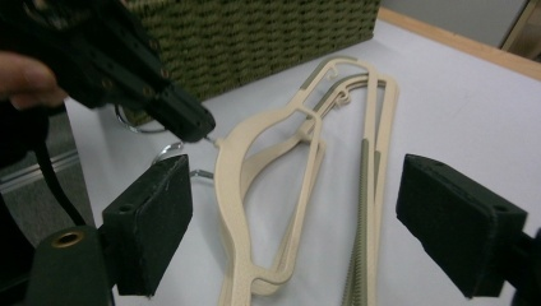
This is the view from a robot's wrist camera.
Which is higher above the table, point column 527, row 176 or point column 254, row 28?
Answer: point column 254, row 28
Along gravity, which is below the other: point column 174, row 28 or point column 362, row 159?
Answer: point column 362, row 159
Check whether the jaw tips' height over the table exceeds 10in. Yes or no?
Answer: No.
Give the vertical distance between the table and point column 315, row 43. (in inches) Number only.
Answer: 1.0
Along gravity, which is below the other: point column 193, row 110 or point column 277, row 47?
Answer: point column 277, row 47
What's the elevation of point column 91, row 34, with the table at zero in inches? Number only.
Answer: 5.3
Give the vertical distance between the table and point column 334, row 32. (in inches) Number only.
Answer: 1.2
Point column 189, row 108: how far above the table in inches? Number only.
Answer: 3.5
